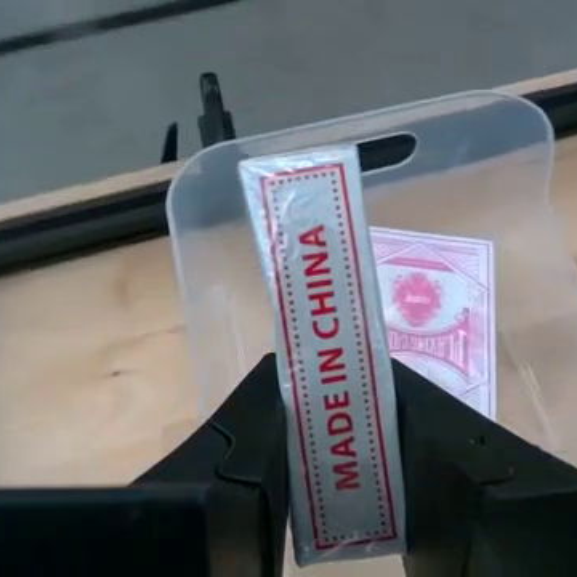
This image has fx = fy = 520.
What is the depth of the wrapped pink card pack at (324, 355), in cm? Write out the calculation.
Real size ~ 1.7 cm
Endpoints: (275, 363), (386, 347)
Apparent size = sqrt((386 - 275)**2 + (363 - 347)**2) = 112 px
Depth = focal length * real size / apparent size = 520 * 1.7 / 112 = 7.9 cm
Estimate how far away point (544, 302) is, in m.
0.242
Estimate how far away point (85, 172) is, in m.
1.372
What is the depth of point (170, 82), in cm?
150.9
